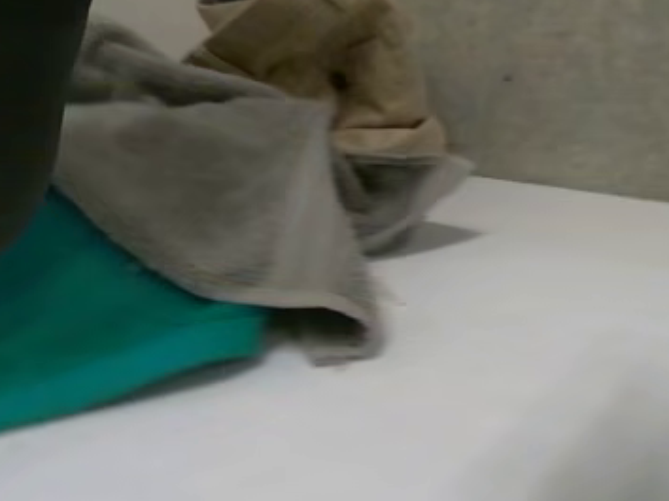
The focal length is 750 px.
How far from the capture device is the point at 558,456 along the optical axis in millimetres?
288

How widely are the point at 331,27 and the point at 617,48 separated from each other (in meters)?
0.26

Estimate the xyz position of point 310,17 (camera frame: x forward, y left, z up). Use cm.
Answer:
(53.1, 1.7, 16.9)

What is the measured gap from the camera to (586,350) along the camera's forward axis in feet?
1.21

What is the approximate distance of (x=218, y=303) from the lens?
390 mm

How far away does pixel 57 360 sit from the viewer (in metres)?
0.36

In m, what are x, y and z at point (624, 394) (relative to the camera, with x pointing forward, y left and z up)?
(0.327, -0.128, -0.063)

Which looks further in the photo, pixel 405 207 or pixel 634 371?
pixel 405 207

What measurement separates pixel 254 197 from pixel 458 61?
37.6 cm

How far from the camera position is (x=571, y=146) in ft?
2.18

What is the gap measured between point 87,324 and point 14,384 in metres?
0.04

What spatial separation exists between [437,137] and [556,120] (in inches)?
4.99

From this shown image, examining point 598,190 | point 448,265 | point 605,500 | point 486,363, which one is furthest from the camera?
point 598,190

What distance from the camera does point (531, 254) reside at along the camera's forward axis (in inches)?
19.70

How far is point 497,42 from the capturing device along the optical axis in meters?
0.68

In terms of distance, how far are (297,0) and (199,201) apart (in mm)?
193

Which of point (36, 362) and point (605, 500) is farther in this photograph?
point (36, 362)

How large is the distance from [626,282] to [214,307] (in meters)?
0.24

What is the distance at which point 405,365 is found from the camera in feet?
1.19

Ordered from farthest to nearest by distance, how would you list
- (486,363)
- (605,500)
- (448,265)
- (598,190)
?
(598,190) > (448,265) > (486,363) > (605,500)

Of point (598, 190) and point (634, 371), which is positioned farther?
point (598, 190)

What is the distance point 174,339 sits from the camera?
36.8 centimetres

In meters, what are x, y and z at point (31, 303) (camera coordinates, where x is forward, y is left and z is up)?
(0.375, 0.145, -0.024)
